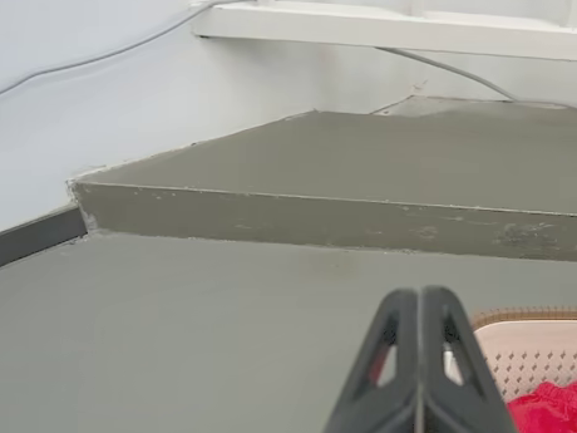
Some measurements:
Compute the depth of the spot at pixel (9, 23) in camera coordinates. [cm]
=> Roughly 71.4 centimeters from the viewpoint.
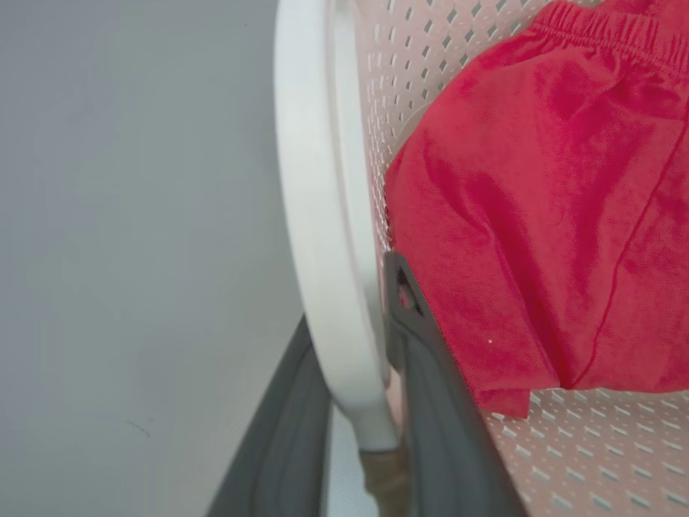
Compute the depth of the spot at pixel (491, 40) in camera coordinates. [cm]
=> Roughly 16.1 centimeters from the viewpoint.
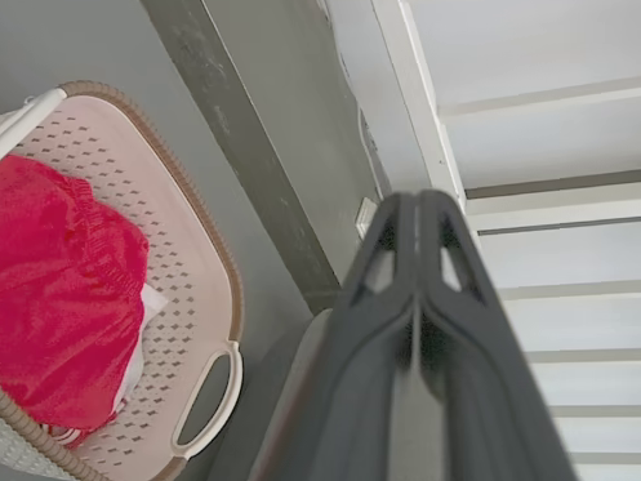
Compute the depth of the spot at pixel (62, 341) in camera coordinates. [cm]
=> Roughly 50.3 centimeters from the viewpoint.
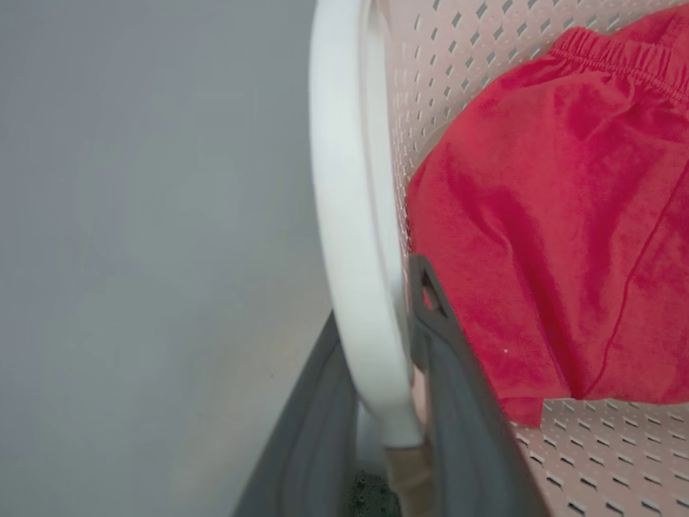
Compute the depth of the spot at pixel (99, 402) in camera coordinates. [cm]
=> Roughly 34.7 centimeters from the viewpoint.
